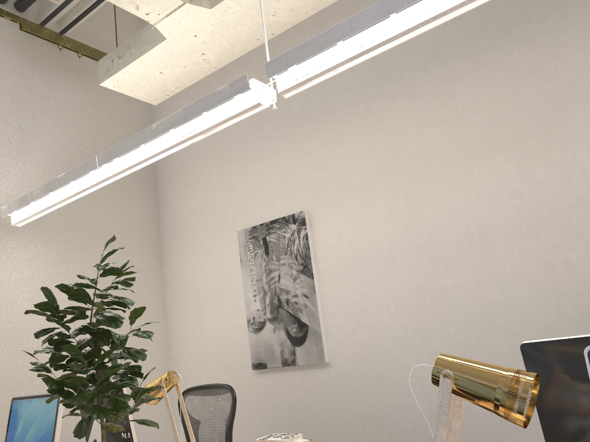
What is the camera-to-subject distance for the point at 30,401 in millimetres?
2544

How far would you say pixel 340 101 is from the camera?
4.02 meters

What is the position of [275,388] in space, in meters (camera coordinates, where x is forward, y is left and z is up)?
(4.11, 0.16, -1.29)

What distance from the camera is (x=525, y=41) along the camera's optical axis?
3.22 m

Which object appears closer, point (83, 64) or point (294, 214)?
point (294, 214)

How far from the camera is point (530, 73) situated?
3183 millimetres

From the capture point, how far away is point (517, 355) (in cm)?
306

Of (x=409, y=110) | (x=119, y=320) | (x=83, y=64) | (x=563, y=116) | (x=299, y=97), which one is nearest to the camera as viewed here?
(x=119, y=320)

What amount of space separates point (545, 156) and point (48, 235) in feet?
12.3

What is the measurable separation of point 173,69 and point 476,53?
6.53 ft

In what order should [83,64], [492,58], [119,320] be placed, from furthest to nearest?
[83,64]
[492,58]
[119,320]

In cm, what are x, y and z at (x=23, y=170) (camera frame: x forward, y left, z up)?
(418, 222, 48)

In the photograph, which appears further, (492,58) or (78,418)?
(78,418)

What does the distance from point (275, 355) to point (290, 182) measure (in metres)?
1.41

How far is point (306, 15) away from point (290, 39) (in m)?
1.55

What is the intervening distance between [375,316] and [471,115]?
152 centimetres

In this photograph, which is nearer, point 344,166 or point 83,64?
point 344,166

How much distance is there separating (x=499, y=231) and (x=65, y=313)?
2506 millimetres

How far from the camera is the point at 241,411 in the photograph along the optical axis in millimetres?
4292

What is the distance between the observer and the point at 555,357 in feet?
5.45

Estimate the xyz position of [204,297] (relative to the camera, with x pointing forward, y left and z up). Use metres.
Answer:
(4.69, 0.83, -0.63)

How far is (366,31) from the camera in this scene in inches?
80.2

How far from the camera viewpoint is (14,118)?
421 cm
